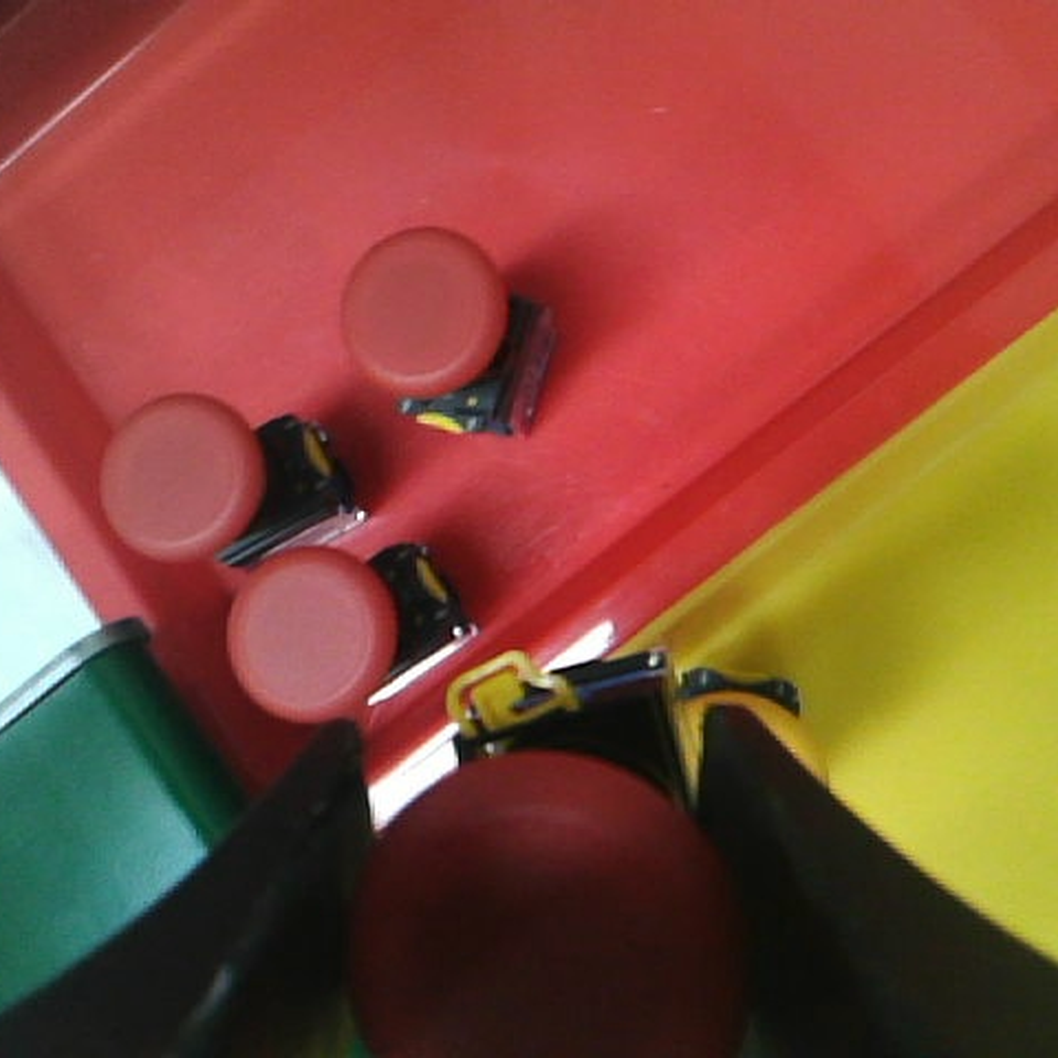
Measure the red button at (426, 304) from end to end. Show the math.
Real span ≈ 3.6 cm
Edges: (426, 228), (426, 395)
Span in pixels = 395 - 228 = 167 px
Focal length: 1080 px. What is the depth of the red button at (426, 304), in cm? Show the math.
Depth = focal length × real span / span in pixels = 1080 × 3.6 / 167 = 23.3 cm
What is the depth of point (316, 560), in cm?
22.8
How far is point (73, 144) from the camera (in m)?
0.328
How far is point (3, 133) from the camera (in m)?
0.326
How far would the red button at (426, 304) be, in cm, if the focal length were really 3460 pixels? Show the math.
Depth = focal length × real span / span in pixels = 3460 × 3.6 / 167 = 74.6 cm
